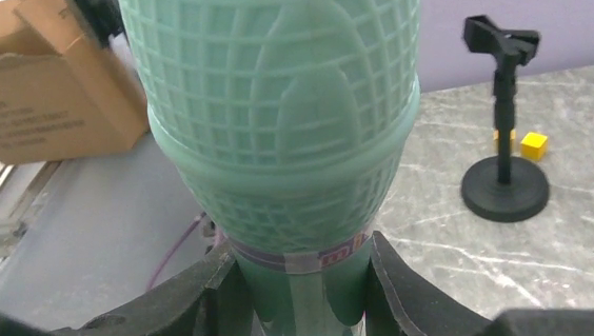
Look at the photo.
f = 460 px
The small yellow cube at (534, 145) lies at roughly 59.3 cm from the camera.
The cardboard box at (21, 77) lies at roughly 83.3 cm from the camera.
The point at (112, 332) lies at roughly 6.5 cm from the camera.
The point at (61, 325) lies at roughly 64.0 cm from the camera.
